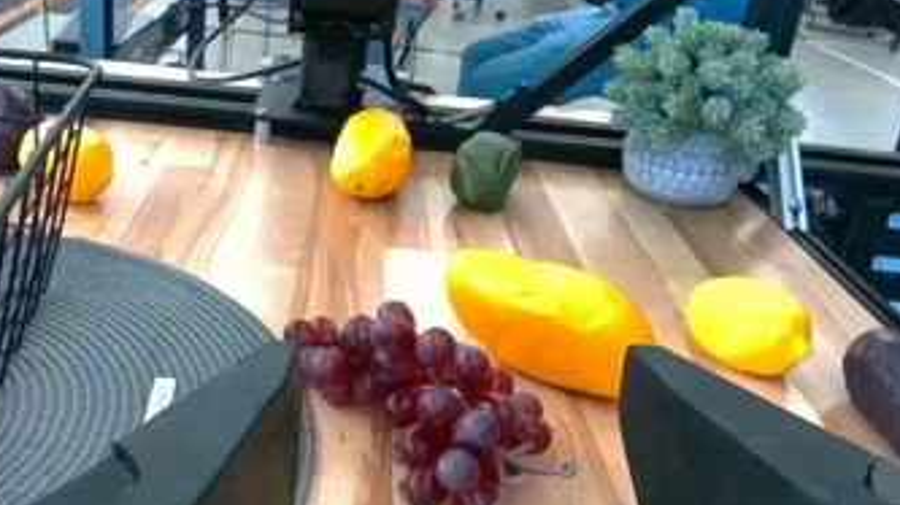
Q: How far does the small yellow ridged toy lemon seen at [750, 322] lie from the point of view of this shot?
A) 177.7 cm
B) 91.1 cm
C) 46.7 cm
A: C
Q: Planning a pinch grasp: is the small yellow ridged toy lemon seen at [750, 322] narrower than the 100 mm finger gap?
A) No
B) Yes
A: B
